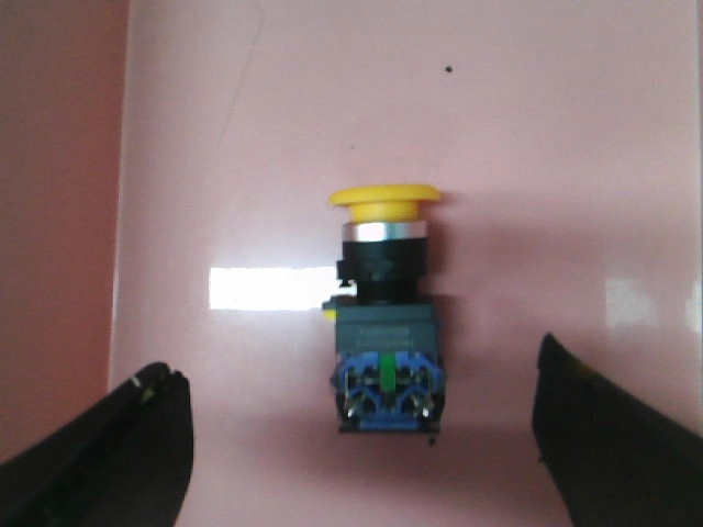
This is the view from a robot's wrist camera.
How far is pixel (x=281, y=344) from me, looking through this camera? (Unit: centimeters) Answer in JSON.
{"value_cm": 20.5}
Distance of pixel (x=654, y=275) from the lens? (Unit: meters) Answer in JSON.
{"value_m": 0.194}
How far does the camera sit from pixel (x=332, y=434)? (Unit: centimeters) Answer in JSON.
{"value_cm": 20.2}
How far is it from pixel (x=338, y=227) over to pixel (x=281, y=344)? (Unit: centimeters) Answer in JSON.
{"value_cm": 4.9}
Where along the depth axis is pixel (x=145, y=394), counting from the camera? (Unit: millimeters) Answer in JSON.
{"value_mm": 98}
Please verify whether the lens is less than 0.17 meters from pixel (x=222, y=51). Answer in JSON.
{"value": false}
